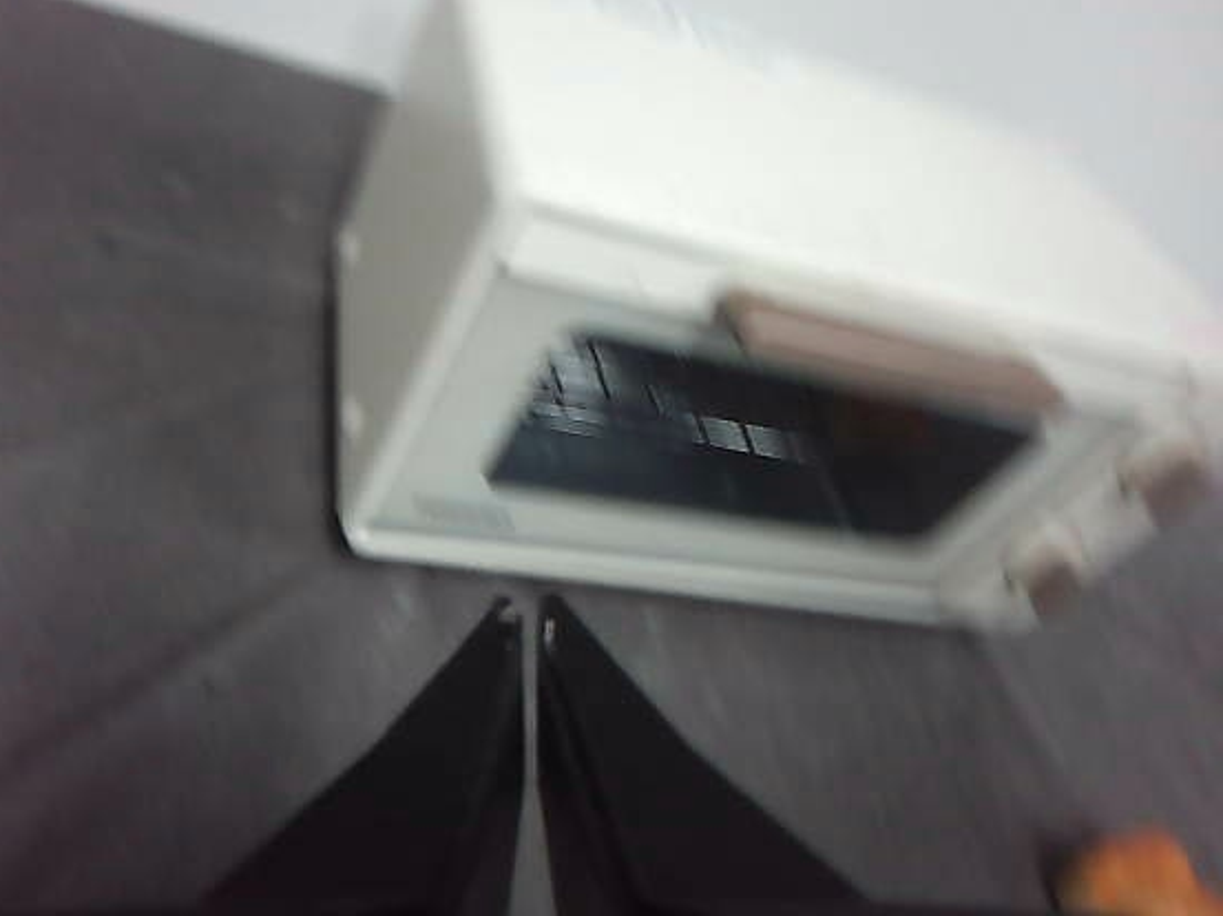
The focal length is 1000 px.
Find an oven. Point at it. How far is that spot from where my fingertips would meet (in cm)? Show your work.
Where the fingertips would meet: at (531, 589), depth ≈ 13.3 cm
Oven: at (693, 297), depth ≈ 31.4 cm
Ahead = object depth - fingertip depth = 31.4 - 13.3 = 18.1 cm
Right of the fingertips ≈ 5.1 cm
Down from the fingertips ≈ -5.5 cm
Distance = √(ahead² + right² + down²) = √(18.1² + 5.1² + (-5.5)²) = 19.6 cm
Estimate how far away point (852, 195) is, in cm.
38.0
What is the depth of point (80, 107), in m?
0.577
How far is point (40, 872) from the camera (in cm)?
29.6
